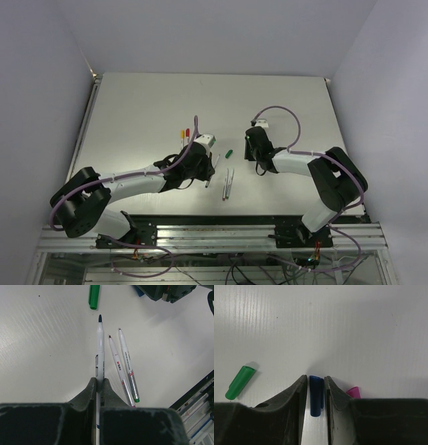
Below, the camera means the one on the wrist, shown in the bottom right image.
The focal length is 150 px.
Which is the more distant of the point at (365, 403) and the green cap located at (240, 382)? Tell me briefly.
The more distant is the green cap located at (240, 382).

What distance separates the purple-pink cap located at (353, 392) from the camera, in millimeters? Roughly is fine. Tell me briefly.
142 mm or so.

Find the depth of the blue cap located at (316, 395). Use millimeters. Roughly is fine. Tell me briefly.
147 mm.

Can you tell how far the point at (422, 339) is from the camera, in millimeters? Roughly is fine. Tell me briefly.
The point at (422, 339) sits about 139 mm away.

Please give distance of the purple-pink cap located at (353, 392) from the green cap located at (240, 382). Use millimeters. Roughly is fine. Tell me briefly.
Around 118 mm, point to point.

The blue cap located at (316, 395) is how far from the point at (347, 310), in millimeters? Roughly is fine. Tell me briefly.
Just about 91 mm.

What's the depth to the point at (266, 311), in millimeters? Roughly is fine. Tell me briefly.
Close to 151 mm.

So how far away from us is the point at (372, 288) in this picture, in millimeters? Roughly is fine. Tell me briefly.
I'd estimate 139 mm.

